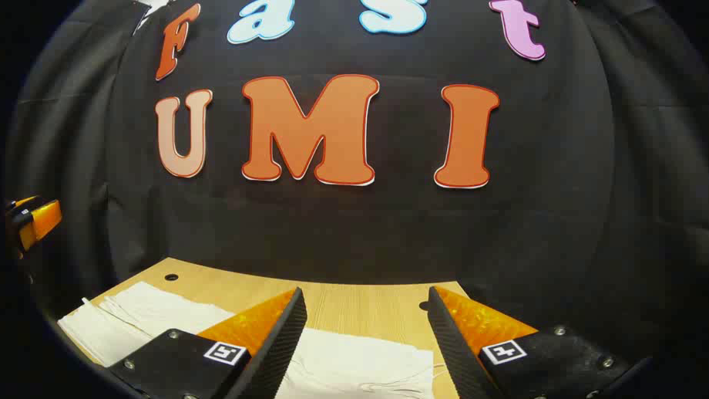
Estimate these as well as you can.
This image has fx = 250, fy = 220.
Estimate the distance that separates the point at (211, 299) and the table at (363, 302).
Approx. 0.426 m.
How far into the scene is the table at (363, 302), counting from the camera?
Approx. 0.625 m.
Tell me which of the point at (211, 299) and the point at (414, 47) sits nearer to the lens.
The point at (414, 47).
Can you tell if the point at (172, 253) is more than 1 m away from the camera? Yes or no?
No.
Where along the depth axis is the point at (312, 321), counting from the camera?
Approx. 0.526 m.
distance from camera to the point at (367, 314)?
Approx. 0.570 m.
